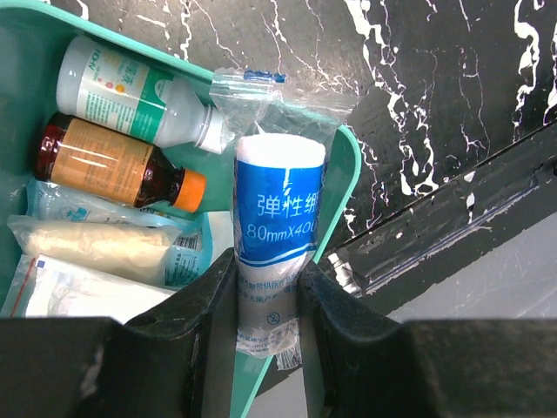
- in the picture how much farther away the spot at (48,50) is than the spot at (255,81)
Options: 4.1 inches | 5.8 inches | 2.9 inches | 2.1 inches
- 2.9 inches
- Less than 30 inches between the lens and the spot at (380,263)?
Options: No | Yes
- Yes
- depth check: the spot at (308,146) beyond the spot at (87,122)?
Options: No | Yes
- No
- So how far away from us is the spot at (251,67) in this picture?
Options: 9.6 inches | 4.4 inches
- 9.6 inches
